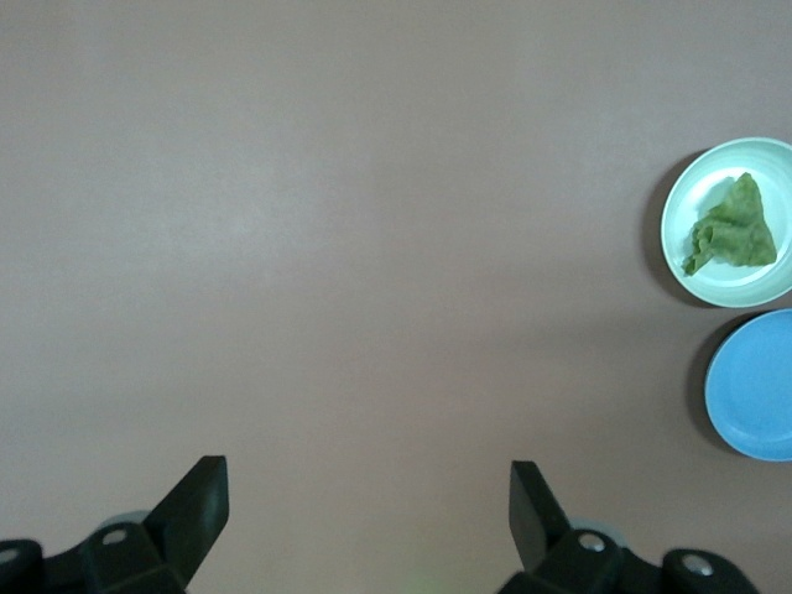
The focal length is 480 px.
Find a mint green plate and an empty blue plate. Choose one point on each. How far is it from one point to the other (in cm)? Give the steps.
Mint green plate: pixel (757, 284), depth ~ 58.7 cm
Empty blue plate: pixel (755, 387), depth ~ 61.2 cm
Gap in the image plane ~ 13.4 cm
Depth gap = 61.2 - 58.7 = 2.5 cm
Straight-line distance = sqrt(gap in the image plane**2 + depth gap**2) = sqrt(13.4**2 + 2.5**2) = 13.6 cm
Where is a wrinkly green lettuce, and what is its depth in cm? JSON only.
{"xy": [734, 229], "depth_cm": 57.4}
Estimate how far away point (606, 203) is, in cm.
58.6
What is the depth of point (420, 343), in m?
0.614
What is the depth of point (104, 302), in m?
0.609
